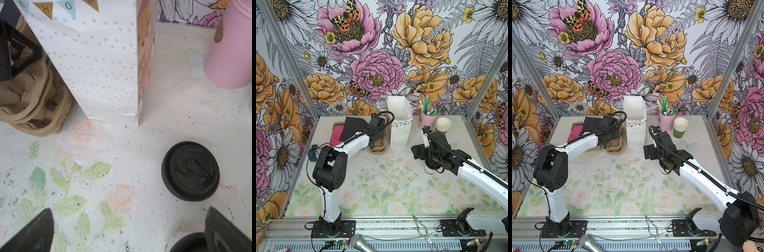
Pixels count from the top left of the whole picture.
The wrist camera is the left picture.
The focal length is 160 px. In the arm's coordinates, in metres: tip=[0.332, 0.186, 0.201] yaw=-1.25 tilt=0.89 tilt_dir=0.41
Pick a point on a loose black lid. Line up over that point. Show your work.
Loose black lid: at (190, 171)
Going straight down, the gripper lands at: (140, 206)
Gap right in the image ≈ 0.082 m
Gap up in the image ≈ 0.047 m
Image right, in the arm's axes = (cos(yaw), sin(yaw)) = (cos(-1.25), sin(-1.25)) = (0.315, -0.949)
Image up, in the arm's axes = (-sin(yaw), cos(yaw)) = (0.949, 0.315)
Move = gap right · image right + gap up · image up = 0.082 · (0.315, -0.949) + 0.047 · (0.949, 0.315) = (0.070, -0.063) m
New position = tip + move = (0.332, 0.186) + (0.070, -0.063) = (0.402, 0.123) m
Length of the move = √(0.070² + (-0.063)²) = 0.094 m
Lined up before the move (within 0.02 m)? 0.094 ≥ 0.02, so no
